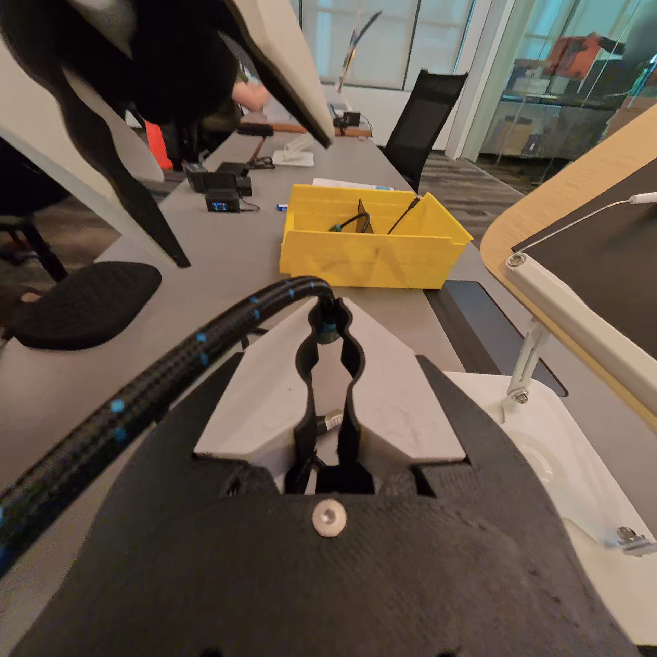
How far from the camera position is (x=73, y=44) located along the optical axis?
10.0 centimetres

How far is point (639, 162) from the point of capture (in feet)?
0.673

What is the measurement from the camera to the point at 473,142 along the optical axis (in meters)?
4.402

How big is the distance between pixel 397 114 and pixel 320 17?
1571 millimetres

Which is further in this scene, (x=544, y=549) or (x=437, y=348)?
(x=437, y=348)

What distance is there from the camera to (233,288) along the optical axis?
45.6 cm

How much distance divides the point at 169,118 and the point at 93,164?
8.8cm

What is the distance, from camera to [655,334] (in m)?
0.152

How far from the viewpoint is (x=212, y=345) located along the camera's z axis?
0.066 meters

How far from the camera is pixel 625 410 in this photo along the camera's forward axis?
0.335m

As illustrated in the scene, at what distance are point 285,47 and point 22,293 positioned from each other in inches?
22.11

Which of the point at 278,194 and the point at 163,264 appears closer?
the point at 163,264

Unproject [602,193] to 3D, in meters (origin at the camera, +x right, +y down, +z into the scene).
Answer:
(0.209, -0.103, 0.211)

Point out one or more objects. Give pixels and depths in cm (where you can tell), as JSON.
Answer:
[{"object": "office chair", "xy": [419, 120], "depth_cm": 140.7}, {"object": "green HDMI plug", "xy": [326, 335]}, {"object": "yellow bin", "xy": [373, 248], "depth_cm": 41.8}, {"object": "grey table", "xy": [220, 256], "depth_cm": 52.5}]

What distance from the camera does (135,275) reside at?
1.402ft

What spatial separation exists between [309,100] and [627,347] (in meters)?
0.189

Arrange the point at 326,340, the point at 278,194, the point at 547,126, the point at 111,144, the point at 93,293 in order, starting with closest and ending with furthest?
1. the point at 111,144
2. the point at 326,340
3. the point at 93,293
4. the point at 278,194
5. the point at 547,126

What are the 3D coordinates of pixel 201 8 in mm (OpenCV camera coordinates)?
(-37, -93, 80)
